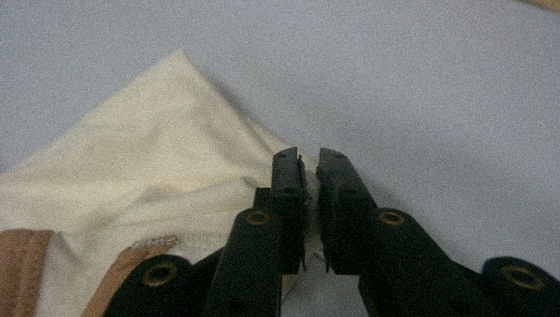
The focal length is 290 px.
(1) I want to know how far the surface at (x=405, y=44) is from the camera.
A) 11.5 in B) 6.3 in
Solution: B)
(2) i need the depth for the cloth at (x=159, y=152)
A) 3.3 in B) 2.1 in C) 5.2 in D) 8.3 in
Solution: C)
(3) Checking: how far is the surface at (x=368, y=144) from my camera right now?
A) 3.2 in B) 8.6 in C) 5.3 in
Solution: C)
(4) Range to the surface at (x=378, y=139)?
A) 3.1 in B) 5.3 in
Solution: B)
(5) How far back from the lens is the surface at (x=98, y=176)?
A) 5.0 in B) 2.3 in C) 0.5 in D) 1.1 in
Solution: A)
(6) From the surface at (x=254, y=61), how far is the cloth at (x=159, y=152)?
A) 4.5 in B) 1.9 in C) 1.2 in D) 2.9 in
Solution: D)
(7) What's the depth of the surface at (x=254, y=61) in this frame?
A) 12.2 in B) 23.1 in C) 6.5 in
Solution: C)
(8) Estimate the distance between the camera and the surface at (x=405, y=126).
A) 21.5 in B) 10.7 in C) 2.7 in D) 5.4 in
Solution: D)
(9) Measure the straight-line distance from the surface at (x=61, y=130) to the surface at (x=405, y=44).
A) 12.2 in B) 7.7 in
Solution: B)
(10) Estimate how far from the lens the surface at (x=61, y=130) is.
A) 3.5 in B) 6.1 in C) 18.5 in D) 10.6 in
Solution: B)
